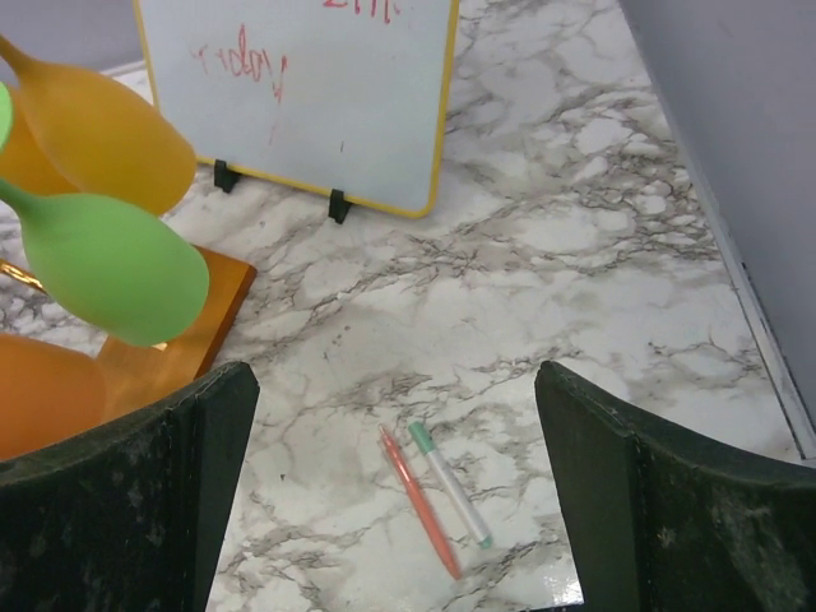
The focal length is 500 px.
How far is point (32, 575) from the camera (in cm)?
6.4
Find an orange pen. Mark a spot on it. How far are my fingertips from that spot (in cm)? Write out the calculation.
Where the fingertips would meet: pixel (392, 375), depth ~ 14.9 cm
Orange pen: pixel (417, 497), depth ~ 44.7 cm
Ahead = object depth - fingertip depth = 44.7 - 14.9 = 29.8 cm
Right of the fingertips ~ 1.1 cm
Down from the fingertips ~ 14.9 cm
Total distance = sqrt(ahead**2 + right**2 + down**2) = sqrt(29.8**2 + 1.1**2 + 14.9**2) = 33.3 cm
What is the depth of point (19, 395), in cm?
28.0
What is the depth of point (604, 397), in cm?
10.8
